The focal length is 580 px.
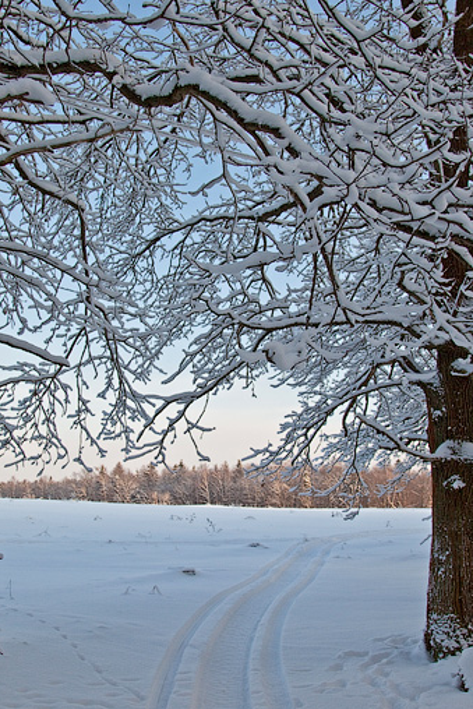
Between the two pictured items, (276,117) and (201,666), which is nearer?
(276,117)

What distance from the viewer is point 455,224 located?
359 cm

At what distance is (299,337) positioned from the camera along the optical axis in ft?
13.6

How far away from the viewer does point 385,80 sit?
3.70 meters

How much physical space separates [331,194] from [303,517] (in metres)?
31.6

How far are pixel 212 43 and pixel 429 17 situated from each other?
3.88m

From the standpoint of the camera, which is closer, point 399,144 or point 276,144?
point 276,144

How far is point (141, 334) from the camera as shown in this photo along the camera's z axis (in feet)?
20.3

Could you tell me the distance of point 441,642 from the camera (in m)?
6.06

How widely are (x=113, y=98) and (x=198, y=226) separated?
3145 millimetres

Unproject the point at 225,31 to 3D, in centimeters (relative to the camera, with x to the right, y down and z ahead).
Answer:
(-6, -188, 329)

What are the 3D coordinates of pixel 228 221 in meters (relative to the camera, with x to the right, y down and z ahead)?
(-0.09, -1.53, 6.61)

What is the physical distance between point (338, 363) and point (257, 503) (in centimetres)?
4539

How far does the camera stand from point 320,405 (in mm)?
6827

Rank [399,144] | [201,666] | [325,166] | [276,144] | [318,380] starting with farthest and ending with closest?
[318,380]
[201,666]
[399,144]
[276,144]
[325,166]

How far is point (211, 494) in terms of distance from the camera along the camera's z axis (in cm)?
5345

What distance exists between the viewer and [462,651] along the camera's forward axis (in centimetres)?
586

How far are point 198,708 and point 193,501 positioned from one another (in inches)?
1917

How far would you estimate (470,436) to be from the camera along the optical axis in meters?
6.24

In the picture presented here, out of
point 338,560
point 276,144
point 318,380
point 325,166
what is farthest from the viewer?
point 338,560

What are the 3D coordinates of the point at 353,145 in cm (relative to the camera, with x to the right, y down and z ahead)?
(61, -108, 297)

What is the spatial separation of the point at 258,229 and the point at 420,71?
192 centimetres

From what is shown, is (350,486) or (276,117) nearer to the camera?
(276,117)
